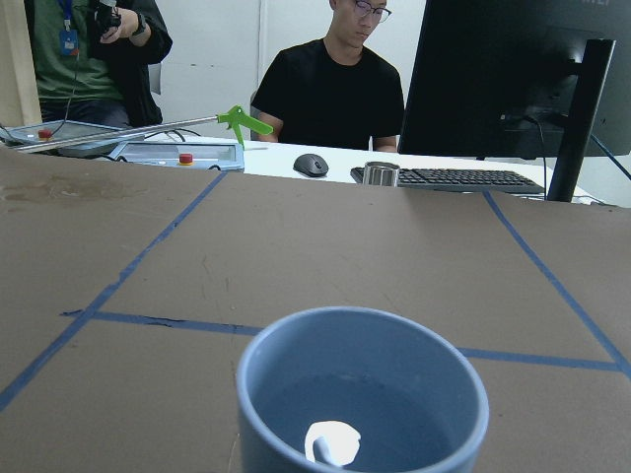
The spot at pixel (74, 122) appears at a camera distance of 1.287 m.
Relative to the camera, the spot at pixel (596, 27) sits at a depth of 0.738 m.
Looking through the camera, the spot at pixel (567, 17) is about 0.720 m away.
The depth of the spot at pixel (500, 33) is 0.705 m.
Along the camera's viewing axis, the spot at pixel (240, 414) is 0.135 m out.
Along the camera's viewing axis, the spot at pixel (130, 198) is 0.573 m out.
